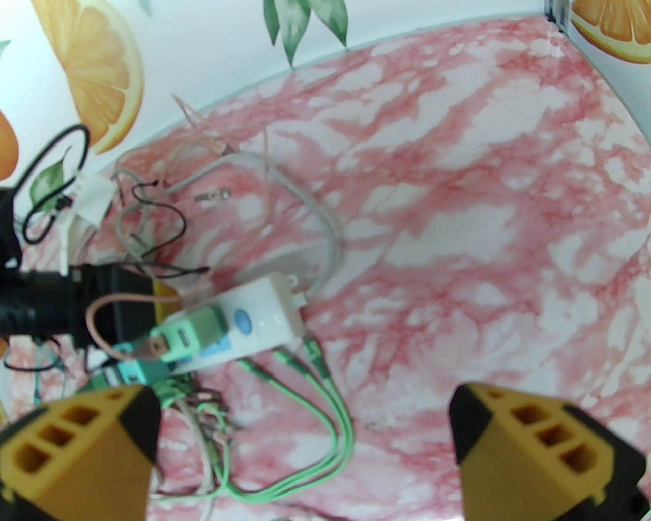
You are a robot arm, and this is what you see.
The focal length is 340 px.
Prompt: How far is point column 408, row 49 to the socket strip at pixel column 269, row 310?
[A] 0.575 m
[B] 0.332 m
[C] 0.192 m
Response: B

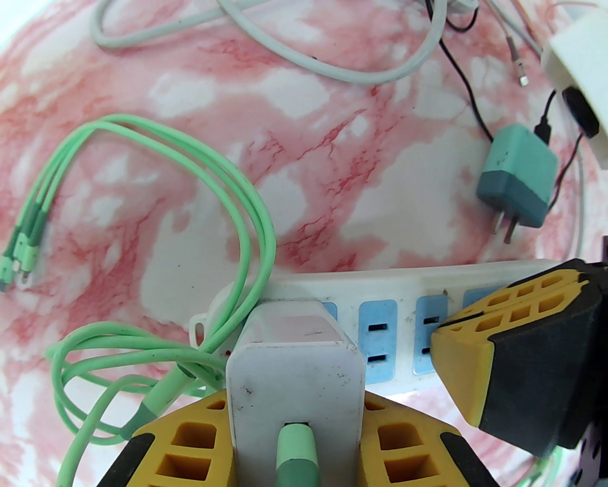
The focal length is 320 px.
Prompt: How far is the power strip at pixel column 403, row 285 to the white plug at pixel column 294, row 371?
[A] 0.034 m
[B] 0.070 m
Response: B

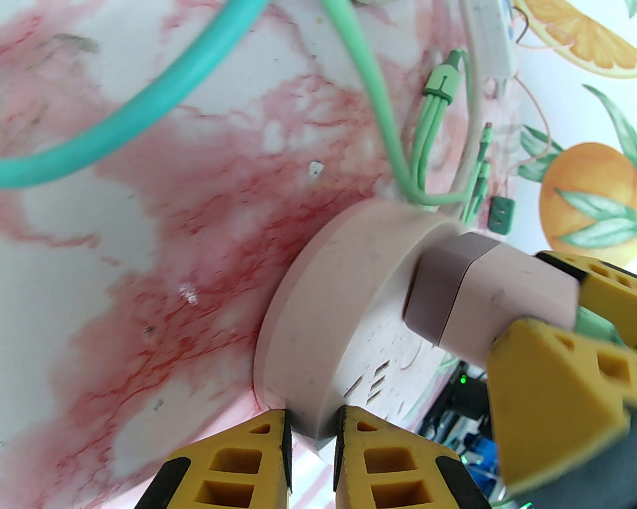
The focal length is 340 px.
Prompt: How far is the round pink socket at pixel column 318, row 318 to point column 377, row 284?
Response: 0.017 m

